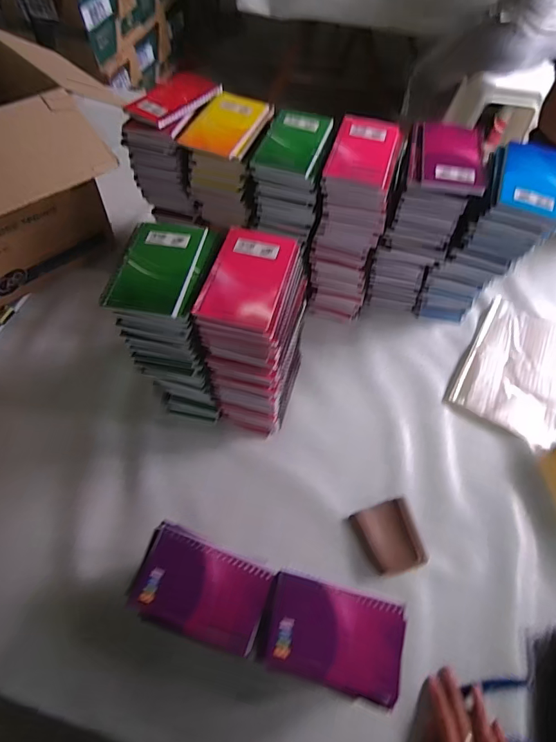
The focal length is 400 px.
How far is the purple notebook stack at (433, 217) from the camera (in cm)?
67.3
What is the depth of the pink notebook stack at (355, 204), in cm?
67.6
